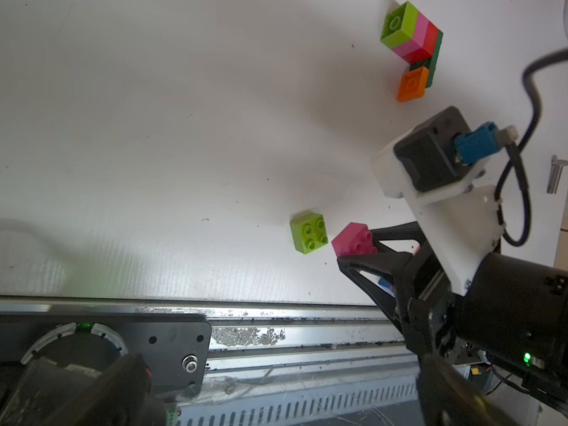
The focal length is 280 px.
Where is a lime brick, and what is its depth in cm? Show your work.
Position in the image: (309, 232)
Edge pixels: (292, 236), (325, 228)
Size in the image = sqrt((325 - 292)^2 + (236 - 228)^2) = 34 px
Physical size ≈ 3.5 cm
Distance = focal length * physical size / size in the image = 280 * 3.5 / 34 = 28.8 cm
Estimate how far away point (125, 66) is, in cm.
22.0
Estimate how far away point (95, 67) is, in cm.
21.1
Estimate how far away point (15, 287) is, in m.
0.20
